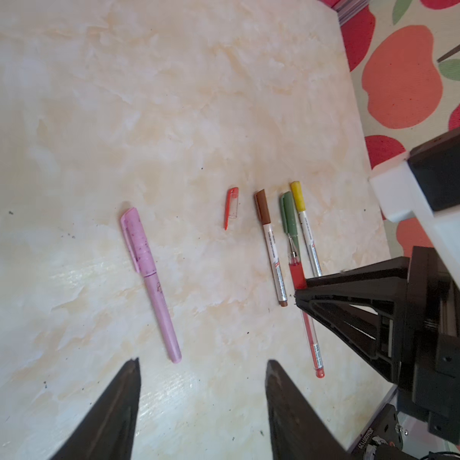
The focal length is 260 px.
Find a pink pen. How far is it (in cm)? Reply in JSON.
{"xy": [150, 279], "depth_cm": 23.1}
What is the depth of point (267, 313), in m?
0.318
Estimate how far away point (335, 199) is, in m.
0.447
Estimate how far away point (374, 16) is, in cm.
56.3
